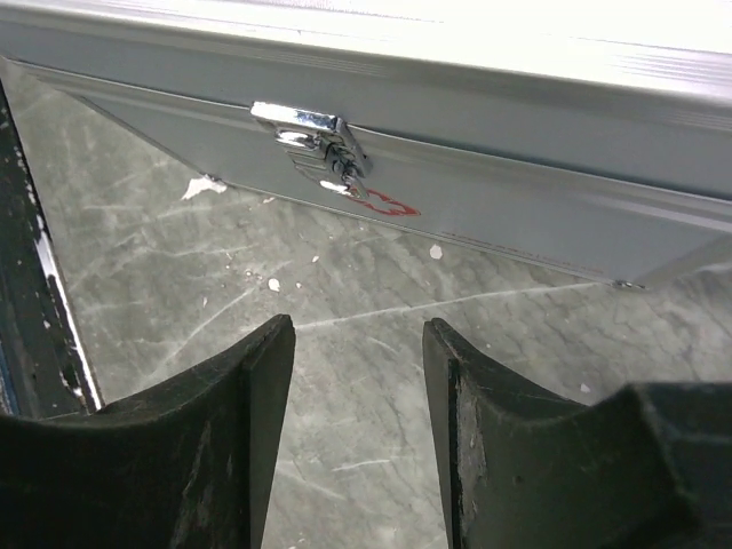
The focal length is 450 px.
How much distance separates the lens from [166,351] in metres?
0.27

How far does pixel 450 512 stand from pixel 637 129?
93mm

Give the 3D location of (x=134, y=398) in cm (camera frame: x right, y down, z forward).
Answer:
(-4.2, 2.2, 7.9)

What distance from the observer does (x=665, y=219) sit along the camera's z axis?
120 millimetres

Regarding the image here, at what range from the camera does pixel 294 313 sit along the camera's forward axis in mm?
255

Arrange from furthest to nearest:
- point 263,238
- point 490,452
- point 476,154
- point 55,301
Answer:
point 55,301 > point 263,238 > point 476,154 > point 490,452

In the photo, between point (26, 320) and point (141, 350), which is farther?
point (26, 320)

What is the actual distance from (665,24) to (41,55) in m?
0.17

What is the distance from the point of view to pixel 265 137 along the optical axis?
15.9 centimetres

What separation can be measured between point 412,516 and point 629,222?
0.565ft

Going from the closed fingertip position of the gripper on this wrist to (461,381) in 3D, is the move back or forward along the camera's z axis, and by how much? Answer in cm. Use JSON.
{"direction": "back", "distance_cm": 5.8}

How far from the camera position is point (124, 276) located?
0.29m

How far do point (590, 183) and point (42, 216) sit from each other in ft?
1.17

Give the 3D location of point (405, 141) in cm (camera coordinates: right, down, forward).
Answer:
(0.9, -3.6, 12.4)

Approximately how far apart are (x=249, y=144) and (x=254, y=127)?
2.4 cm

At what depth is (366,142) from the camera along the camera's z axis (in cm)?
13.3

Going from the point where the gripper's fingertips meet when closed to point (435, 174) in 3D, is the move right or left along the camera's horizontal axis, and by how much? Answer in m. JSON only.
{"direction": "right", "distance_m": 0.022}

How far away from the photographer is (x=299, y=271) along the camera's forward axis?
25.9cm

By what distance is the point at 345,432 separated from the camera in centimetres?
23.6

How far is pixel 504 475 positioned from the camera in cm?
6.4

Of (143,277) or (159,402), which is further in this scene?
(143,277)

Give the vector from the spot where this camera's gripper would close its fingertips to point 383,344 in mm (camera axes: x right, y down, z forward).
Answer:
(8, 22, 90)

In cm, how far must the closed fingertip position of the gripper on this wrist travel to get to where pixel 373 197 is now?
6.5

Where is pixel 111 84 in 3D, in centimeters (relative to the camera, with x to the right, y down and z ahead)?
(-8.9, -6.3, 15.1)

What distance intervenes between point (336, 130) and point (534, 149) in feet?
0.17

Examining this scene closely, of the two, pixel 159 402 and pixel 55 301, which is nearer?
pixel 159 402

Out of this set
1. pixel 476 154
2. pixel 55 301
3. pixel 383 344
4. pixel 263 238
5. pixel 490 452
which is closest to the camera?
pixel 490 452
